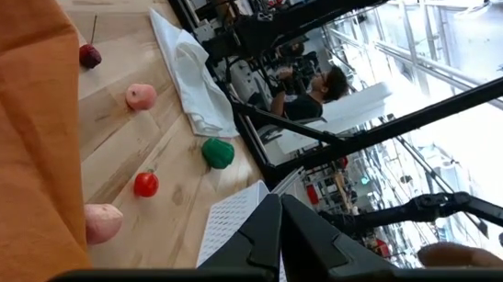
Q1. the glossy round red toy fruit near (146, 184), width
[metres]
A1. 0.023m or so.

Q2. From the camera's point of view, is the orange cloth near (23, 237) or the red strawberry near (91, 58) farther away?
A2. That's the red strawberry.

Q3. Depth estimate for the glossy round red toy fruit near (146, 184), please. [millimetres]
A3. Somewhere near 303mm.

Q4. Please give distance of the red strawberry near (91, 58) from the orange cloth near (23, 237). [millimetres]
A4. I get 199mm.

